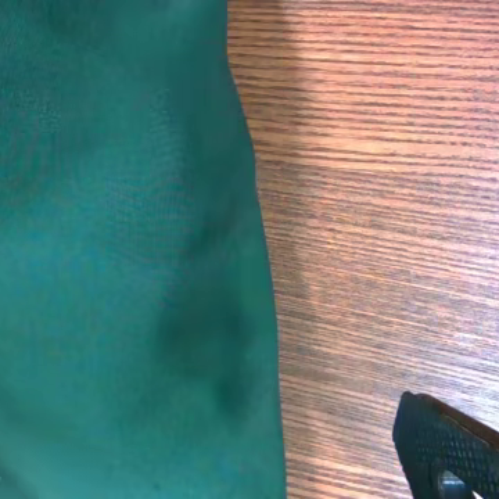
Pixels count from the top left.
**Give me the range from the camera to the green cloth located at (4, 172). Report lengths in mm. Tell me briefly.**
Approximately 187 millimetres.

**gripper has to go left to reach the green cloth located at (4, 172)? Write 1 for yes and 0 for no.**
1

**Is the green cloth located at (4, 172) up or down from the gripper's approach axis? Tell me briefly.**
Move up.

